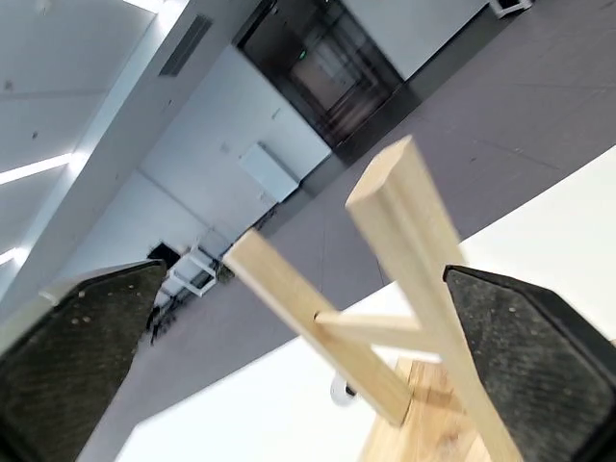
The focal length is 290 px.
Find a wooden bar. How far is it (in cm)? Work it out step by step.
Pixel: (356, 363)
Opposite edges: (236, 243), (407, 409)
Span in the image = sqrt((407 - 236)^2 + (409 - 243)^2) = 238 px
Actual span ≈ 21.5 cm
Distance = focal length * actual span / span in the image = 290 * 21.5 / 238 = 26.2 cm
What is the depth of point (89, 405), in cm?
6.2
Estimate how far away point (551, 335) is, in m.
0.06
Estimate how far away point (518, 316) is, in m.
0.07
